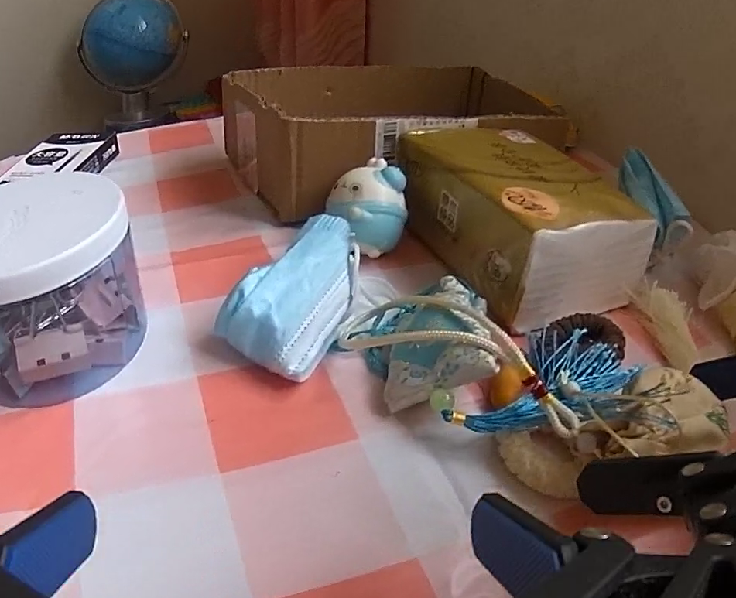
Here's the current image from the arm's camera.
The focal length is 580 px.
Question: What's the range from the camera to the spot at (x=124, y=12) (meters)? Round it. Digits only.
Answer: 0.93

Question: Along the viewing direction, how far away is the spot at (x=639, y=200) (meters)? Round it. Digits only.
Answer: 0.35

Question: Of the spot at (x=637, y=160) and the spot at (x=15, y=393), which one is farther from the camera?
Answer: spot at (x=637, y=160)

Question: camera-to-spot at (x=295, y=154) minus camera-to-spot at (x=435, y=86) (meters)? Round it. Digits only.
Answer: -0.16

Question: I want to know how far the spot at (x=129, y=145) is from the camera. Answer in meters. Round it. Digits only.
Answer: 0.47

